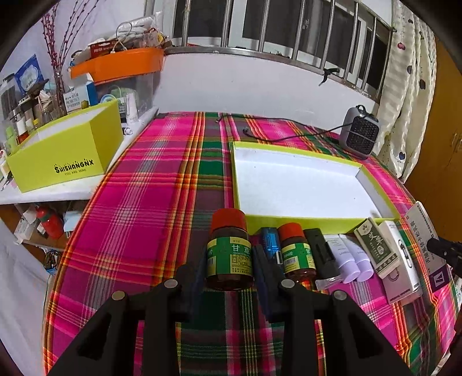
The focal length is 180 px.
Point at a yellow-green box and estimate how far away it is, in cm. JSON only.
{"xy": [92, 137], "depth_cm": 19.9}
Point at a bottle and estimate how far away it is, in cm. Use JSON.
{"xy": [228, 247], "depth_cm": 10.7}
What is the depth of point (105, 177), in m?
0.238
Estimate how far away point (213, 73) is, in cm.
52.6
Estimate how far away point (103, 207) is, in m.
0.198
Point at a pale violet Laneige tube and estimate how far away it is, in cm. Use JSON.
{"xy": [361, 259], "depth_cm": 15.7}
